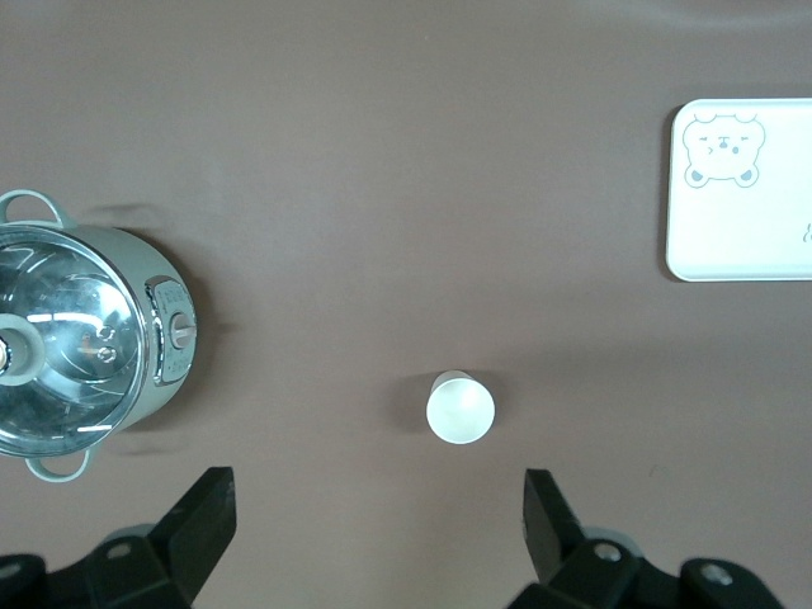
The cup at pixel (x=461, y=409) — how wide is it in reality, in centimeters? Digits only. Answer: 7.5
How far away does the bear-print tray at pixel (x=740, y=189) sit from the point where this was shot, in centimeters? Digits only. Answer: 61.2
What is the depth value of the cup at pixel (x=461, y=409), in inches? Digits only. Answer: 21.6
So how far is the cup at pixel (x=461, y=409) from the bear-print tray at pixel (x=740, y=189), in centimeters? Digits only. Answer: 44.8
